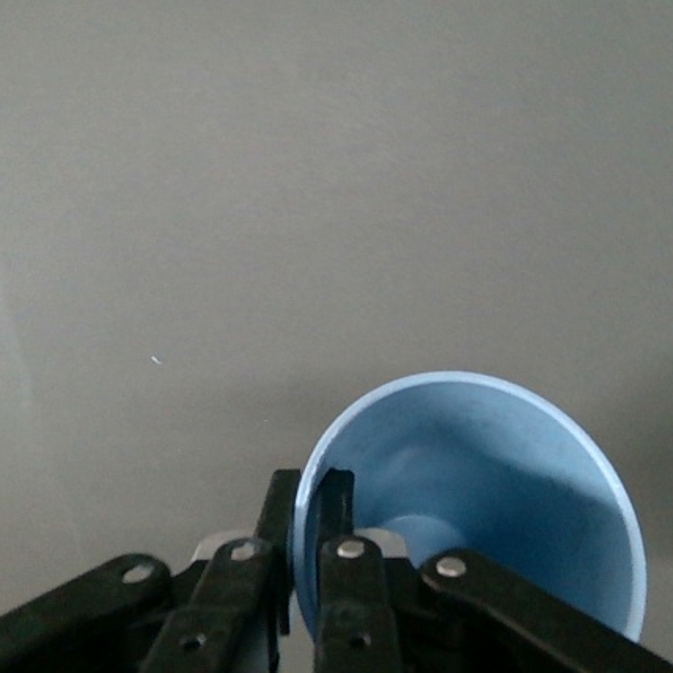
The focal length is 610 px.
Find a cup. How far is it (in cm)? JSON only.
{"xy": [475, 522], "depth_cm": 20.4}
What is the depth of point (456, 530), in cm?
21.3
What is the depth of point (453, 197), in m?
0.31
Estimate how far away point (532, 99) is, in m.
0.29
